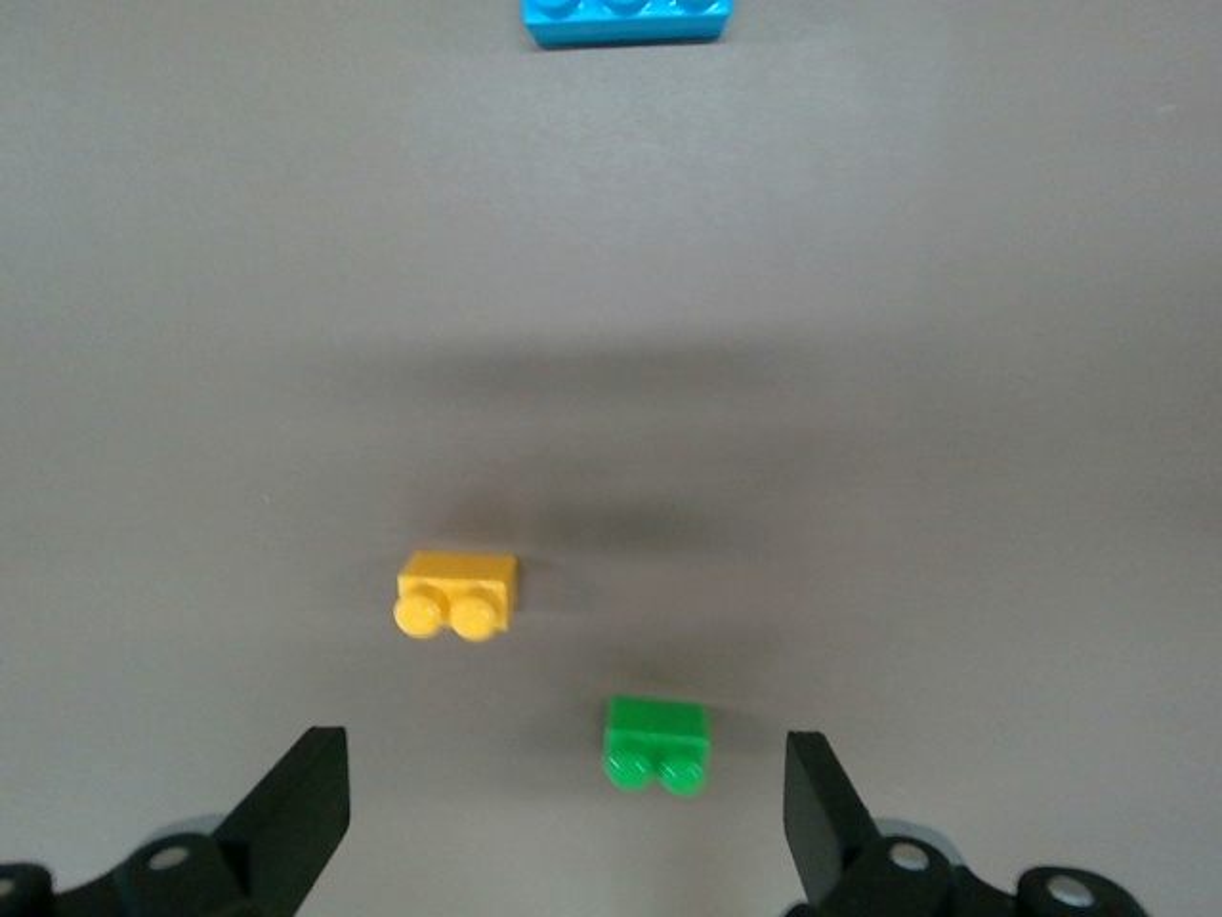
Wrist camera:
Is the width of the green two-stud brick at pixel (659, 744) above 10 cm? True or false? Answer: False.
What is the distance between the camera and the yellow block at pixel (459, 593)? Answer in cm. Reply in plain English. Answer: 42.6 cm from the camera.
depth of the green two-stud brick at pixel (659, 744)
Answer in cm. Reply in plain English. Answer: Estimated at 45.3 cm.
